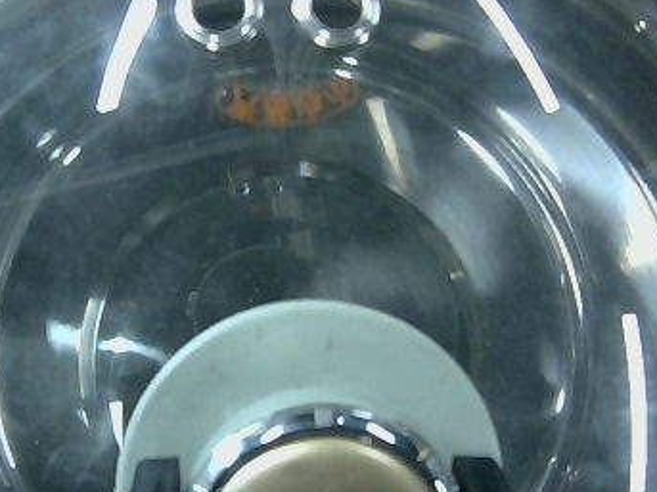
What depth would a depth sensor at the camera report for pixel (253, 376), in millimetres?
147
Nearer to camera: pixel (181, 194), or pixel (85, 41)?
pixel (85, 41)
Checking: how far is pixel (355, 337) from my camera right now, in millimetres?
151
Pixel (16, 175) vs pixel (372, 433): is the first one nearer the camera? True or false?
False.
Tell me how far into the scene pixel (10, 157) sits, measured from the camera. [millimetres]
198
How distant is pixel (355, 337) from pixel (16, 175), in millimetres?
97
